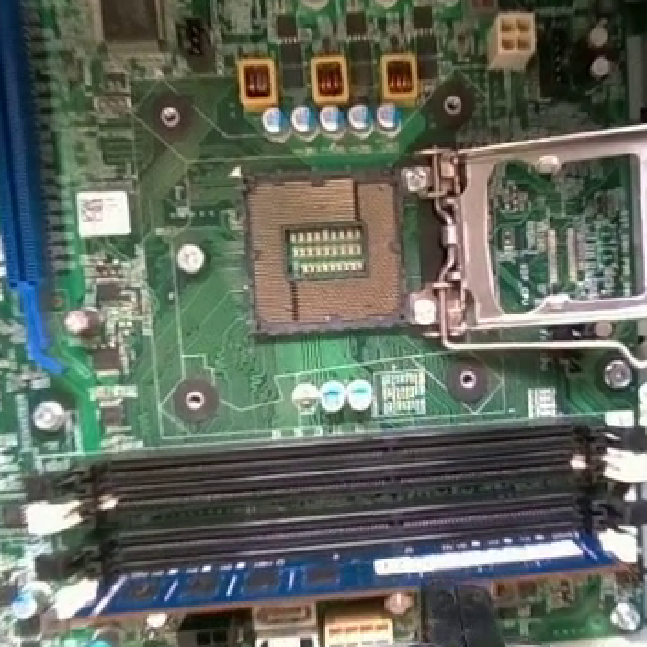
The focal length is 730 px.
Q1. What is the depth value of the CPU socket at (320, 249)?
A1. 19.7 centimeters

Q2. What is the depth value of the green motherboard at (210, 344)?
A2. 19.8 centimeters

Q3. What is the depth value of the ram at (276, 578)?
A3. 18.9 centimeters

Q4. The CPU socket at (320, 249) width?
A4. 4.0 centimeters

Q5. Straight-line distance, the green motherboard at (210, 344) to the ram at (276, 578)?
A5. 6.5 centimeters

